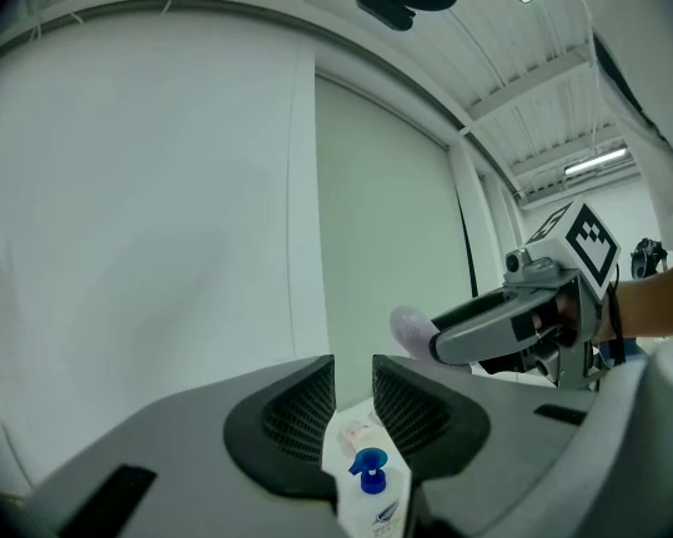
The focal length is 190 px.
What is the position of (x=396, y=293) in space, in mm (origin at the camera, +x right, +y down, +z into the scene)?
(288, 122, 876)

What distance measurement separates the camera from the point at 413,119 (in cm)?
129.5

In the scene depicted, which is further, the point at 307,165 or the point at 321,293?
the point at 307,165

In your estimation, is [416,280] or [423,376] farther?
[416,280]

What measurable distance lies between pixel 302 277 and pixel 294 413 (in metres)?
0.437

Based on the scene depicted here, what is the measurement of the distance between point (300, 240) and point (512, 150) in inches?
118.16

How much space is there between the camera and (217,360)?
0.367m

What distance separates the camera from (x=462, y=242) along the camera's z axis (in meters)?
1.376

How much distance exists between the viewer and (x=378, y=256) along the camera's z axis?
2.853 ft

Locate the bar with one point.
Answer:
[411, 327]

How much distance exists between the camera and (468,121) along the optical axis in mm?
1267

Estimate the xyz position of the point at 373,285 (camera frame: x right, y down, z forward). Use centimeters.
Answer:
(16.5, 7.3, 81.9)

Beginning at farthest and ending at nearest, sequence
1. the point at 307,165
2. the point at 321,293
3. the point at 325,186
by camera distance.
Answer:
the point at 325,186, the point at 307,165, the point at 321,293

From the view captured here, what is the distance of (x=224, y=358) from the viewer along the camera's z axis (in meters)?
0.374

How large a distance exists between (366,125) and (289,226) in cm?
105.9

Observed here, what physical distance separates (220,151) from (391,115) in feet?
4.915

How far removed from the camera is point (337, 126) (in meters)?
0.931

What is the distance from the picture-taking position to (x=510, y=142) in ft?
4.926
